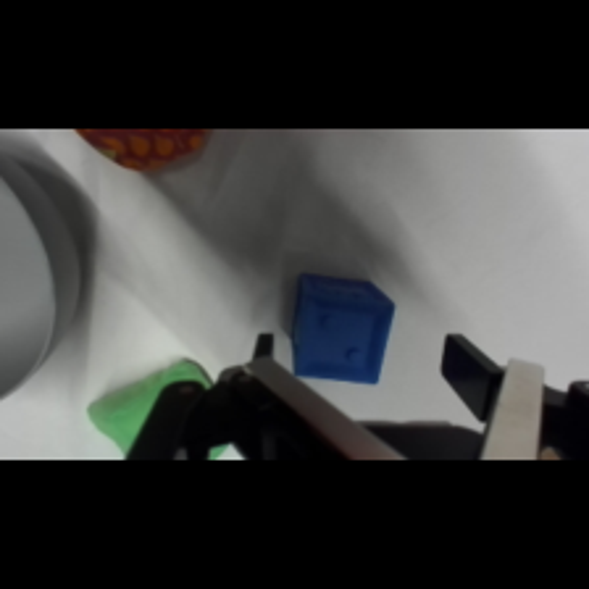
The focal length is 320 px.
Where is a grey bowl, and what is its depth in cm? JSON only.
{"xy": [38, 235], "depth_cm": 16.0}
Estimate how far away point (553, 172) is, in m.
0.21
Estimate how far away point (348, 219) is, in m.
0.22
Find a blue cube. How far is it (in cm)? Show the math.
Location: (343, 327)
Edges: (296, 324), (388, 336)
Apparent span = √((388 - 296)² + (336 - 324)²) = 93 px
Real span ≈ 5.7 cm
Depth = focal length × real span / apparent span = 320 × 5.7 / 93 = 19.6 cm
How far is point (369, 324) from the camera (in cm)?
19.4
